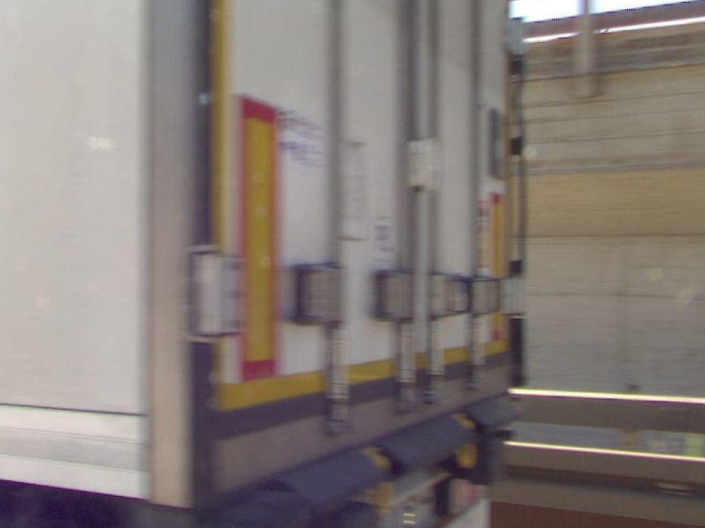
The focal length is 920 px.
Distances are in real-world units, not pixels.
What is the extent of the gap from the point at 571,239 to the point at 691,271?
20.6 ft

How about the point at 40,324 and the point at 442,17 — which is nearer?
the point at 40,324

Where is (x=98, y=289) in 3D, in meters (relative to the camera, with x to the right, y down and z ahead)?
(-0.50, 0.05, 1.76)

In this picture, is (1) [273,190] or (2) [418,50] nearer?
(1) [273,190]

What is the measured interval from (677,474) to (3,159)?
8.99 metres

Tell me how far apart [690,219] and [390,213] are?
8.10 meters

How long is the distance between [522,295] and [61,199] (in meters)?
1.50

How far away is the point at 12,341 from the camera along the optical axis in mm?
1844

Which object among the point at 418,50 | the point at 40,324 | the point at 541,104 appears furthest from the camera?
the point at 541,104

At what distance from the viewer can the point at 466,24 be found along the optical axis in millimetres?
2479

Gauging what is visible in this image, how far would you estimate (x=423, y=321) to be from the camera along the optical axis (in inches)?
77.4

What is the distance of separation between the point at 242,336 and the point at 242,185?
24cm

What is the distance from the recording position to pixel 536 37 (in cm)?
331

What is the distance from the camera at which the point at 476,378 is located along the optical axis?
8.35 ft

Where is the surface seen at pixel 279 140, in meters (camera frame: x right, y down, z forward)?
(-0.12, -0.19, 1.46)

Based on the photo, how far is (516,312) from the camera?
289cm

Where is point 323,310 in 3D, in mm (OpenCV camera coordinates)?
(-49, 72, 1479)

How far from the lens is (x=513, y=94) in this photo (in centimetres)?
289

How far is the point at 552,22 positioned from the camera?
11.4 feet

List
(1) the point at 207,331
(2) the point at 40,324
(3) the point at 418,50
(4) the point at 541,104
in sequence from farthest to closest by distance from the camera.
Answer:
(4) the point at 541,104, (3) the point at 418,50, (2) the point at 40,324, (1) the point at 207,331

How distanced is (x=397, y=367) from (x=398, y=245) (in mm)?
240

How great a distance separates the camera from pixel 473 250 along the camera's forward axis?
2497 millimetres

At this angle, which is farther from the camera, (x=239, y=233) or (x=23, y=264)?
(x=23, y=264)
